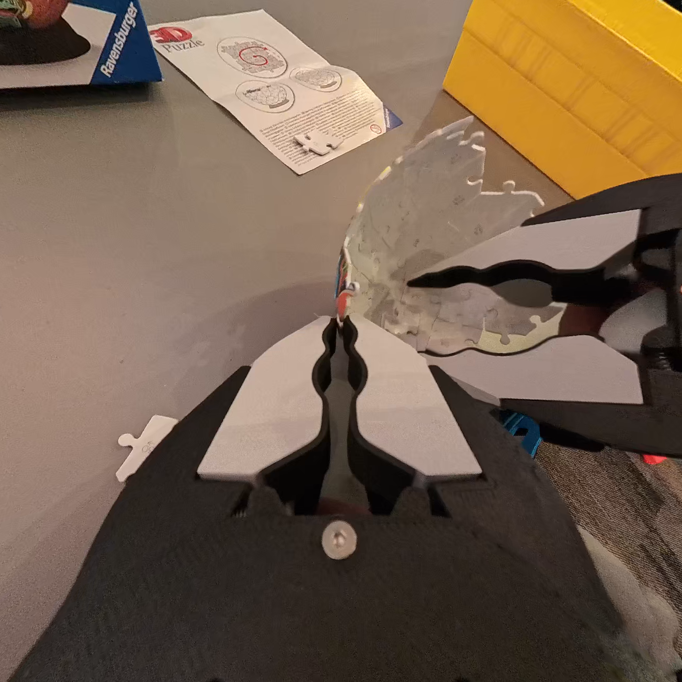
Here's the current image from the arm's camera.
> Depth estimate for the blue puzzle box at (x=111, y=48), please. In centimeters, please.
19.1 centimeters.
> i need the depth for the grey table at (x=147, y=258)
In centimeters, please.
17.1 centimeters.
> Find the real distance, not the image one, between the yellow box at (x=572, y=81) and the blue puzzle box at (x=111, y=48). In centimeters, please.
37.0 centimeters.
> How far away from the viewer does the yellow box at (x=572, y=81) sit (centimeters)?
25.8 centimeters.
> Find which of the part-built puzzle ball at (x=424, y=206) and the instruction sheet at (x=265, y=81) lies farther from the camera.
The instruction sheet.
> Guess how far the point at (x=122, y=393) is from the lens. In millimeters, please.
141 millimeters.
